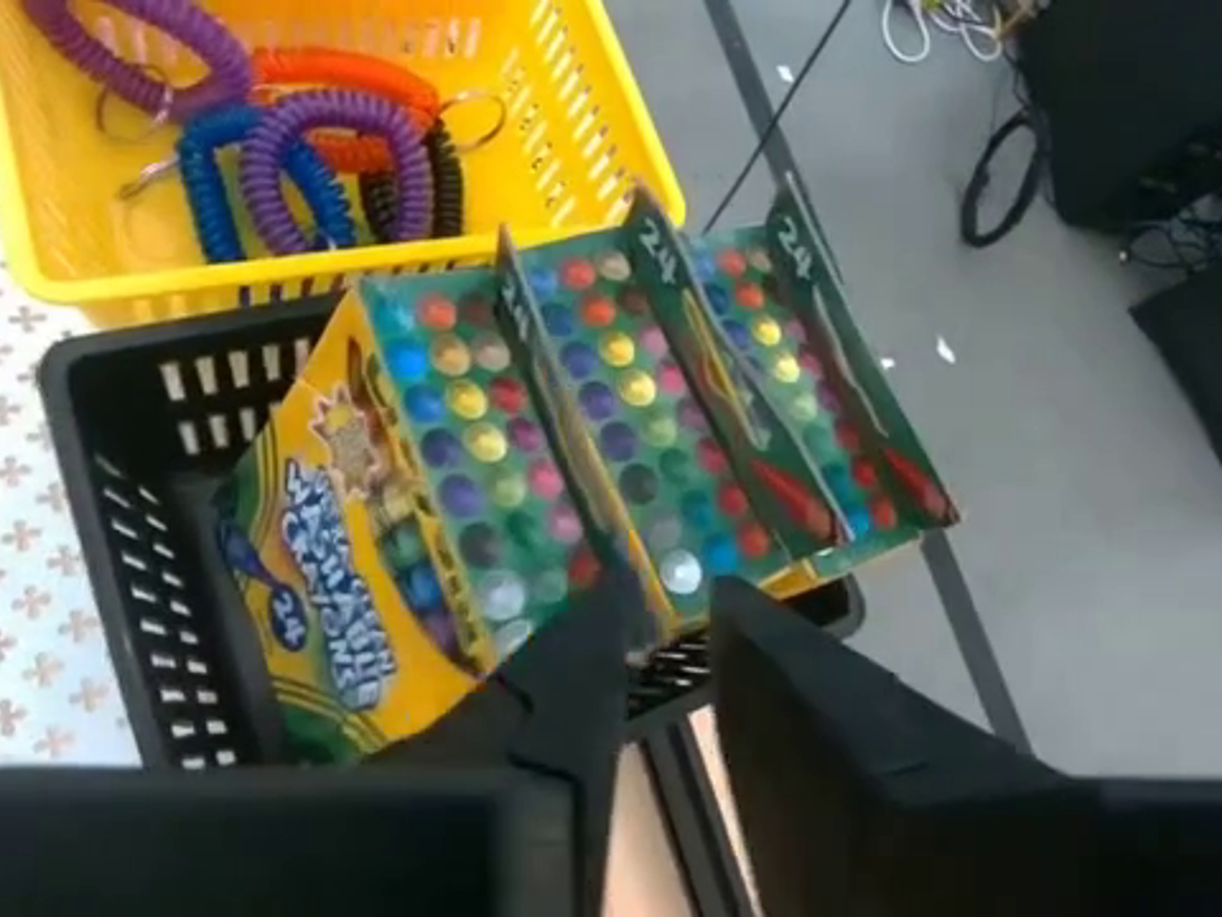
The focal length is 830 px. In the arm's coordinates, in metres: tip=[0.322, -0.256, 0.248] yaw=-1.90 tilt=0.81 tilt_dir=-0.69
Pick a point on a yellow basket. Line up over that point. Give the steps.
Yellow basket: at (255, 154)
Spot straight below the gripper: (626, 631)
Offset right in the image ≈ -0.073 m
Offset up in the image ≈ 0.121 m
Image right, in the arm's axes = (cos(yaw), sin(yaw)) = (cos(-1.90), sin(-1.90)) = (-0.323, -0.946)
Image up, in the arm's axes = (-sin(yaw), cos(yaw)) = (0.946, -0.323)
Move = offset right * image right + offset up * image up = -0.073 * (-0.323, -0.946) + 0.121 * (0.946, -0.323) = (0.138, 0.030) m
Goal = tip + move = (0.322, -0.256) + (0.138, 0.030) = (0.460, -0.226) m
Length of the move = sqrt(0.138^2 + 0.030^2) = 0.141 m
Lined up to begin with (within 0.02 m)? 0.141 >= 0.02, so no
